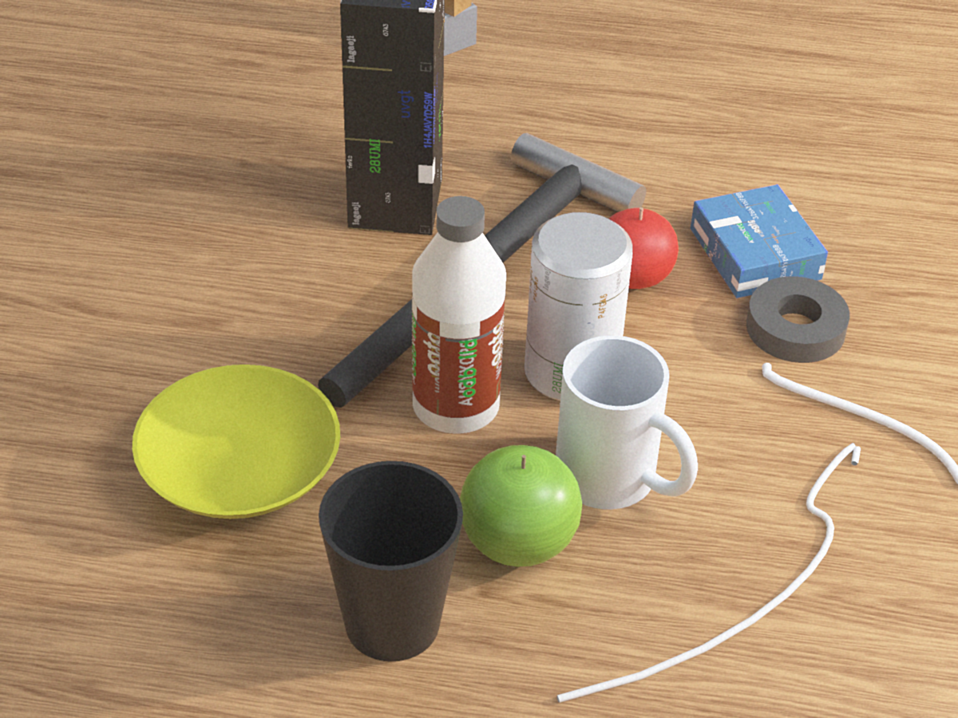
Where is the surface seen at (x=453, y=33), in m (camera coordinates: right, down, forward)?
(-0.022, -0.279, 1.489)

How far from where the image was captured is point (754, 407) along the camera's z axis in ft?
3.95

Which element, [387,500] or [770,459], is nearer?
[387,500]

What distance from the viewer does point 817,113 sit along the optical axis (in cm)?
145.5

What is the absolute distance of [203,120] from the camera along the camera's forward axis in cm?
142.6

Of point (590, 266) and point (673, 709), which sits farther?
point (590, 266)

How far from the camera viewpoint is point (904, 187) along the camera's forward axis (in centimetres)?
138.7

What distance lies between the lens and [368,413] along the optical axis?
119.1cm

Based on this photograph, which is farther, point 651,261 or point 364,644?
point 651,261

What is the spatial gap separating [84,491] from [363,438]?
187 millimetres

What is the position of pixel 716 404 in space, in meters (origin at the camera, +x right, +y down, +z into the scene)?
(0.165, 0.031, 1.206)

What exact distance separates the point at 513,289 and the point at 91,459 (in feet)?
1.10

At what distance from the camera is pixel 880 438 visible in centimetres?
118.7

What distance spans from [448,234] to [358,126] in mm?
215

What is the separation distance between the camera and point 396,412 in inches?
46.94

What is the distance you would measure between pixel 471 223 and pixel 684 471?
0.20m

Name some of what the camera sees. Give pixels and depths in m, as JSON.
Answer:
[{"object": "can", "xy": [573, 292], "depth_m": 1.128}, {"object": "bottle", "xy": [457, 322], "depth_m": 1.108}]

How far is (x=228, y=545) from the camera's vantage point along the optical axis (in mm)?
1104
